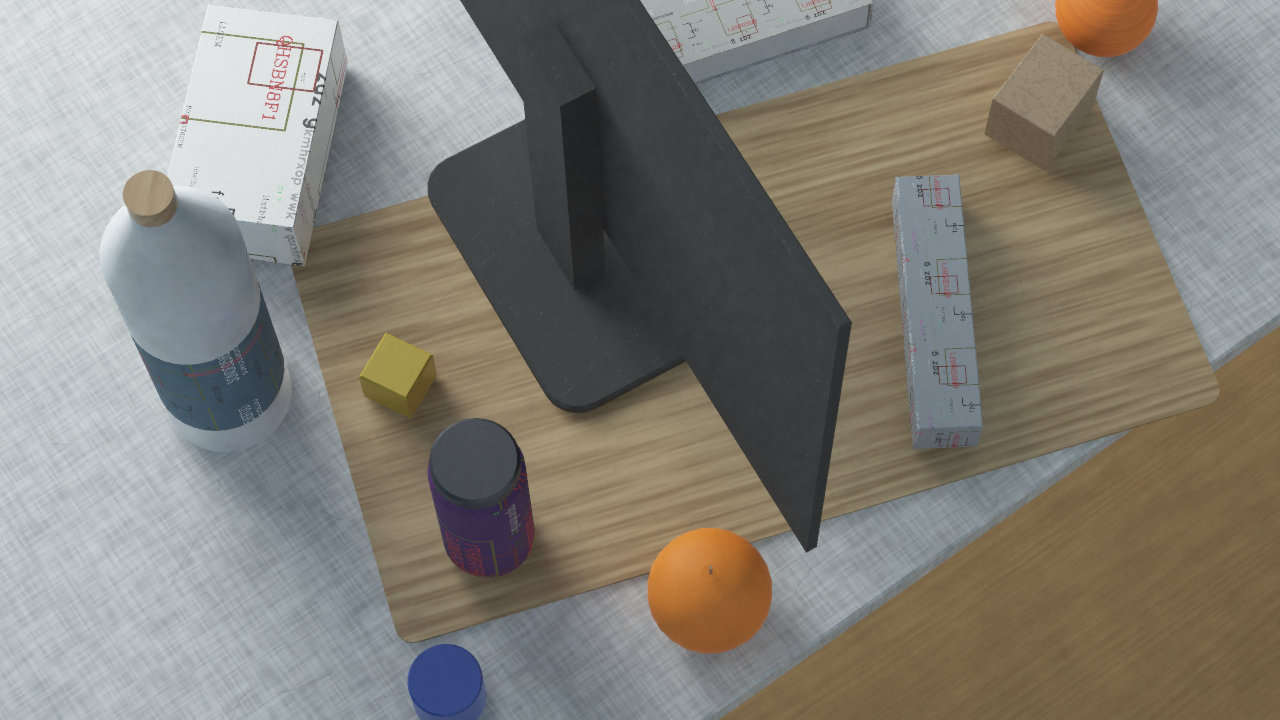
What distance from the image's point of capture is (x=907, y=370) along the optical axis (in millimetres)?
1840

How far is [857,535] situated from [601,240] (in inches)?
10.45

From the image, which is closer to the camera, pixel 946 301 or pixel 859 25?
pixel 946 301

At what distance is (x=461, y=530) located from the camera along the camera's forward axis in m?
1.706

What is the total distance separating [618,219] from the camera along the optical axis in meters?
1.751

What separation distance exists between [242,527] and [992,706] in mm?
998

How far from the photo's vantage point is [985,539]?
8.654 feet

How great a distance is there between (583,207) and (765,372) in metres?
0.234

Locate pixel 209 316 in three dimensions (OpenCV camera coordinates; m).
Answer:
(-0.265, -0.027, 1.639)

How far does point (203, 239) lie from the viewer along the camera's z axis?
160.5 centimetres

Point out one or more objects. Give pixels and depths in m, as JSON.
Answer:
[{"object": "box", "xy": [936, 312], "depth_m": 1.826}, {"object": "cylinder", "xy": [446, 684], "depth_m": 1.726}]

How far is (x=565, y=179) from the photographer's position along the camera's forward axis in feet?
5.604

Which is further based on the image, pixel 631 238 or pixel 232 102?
pixel 232 102

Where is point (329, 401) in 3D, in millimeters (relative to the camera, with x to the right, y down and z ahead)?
(-215, 29, 1849)

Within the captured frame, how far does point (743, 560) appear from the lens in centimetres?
172.7

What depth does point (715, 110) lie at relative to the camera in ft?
6.348

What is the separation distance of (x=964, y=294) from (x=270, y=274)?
1.602ft
